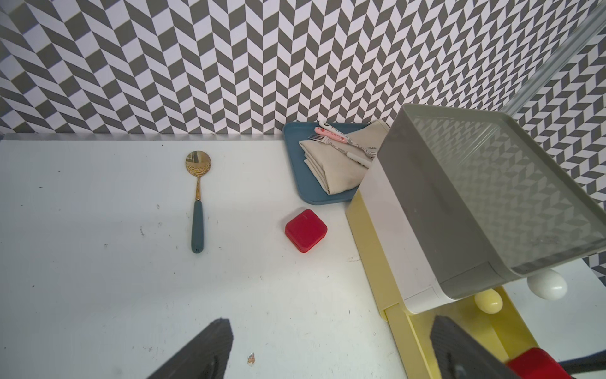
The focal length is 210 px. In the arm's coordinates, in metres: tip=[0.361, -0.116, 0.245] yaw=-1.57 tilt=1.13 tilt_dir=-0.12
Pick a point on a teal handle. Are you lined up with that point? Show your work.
Teal handle: pixel (198, 227)
Spot straight below the gripper: (277, 354)
Gap right in the picture ≈ -0.142 m
Gap up in the picture ≈ 0.150 m
Picture right, in the arm's axes = (cos(yaw), sin(yaw)) = (cos(-1.57), sin(-1.57)) = (0.001, -1.000)
Picture up, in the arm's axes = (-sin(yaw), cos(yaw)) = (1.000, 0.001)
Move = gap right × picture right + gap up × picture up = -0.142 × (0.001, -1.000) + 0.150 × (1.000, 0.001) = (0.150, 0.142) m
Target = tip + move = (0.361, -0.116) + (0.150, 0.142) = (0.511, 0.026) m
Distance to move = √(0.150² + 0.142²) = 0.207 m
Lined up (within 0.02 m)? 0.207 ≥ 0.02, so no
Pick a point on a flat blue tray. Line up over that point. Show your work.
Flat blue tray: pixel (295, 154)
Spot straight below the gripper: (277, 354)
Gap right in the picture ≈ 0.000 m
Gap up in the picture ≈ 0.349 m
Picture right, in the arm's axes = (cos(yaw), sin(yaw)) = (cos(-1.57), sin(-1.57)) = (0.001, -1.000)
Picture up, in the arm's axes = (-sin(yaw), cos(yaw)) = (1.000, 0.001)
Move = gap right × picture right + gap up × picture up = 0.000 × (0.001, -1.000) + 0.349 × (1.000, 0.001) = (0.349, 0.000) m
Target = tip + move = (0.361, -0.116) + (0.349, 0.000) = (0.710, -0.116) m
Distance to move = √(0.349² + 0.000²) = 0.349 m
Lined up to begin with (within 0.02 m)? 0.349 ≥ 0.02, so no
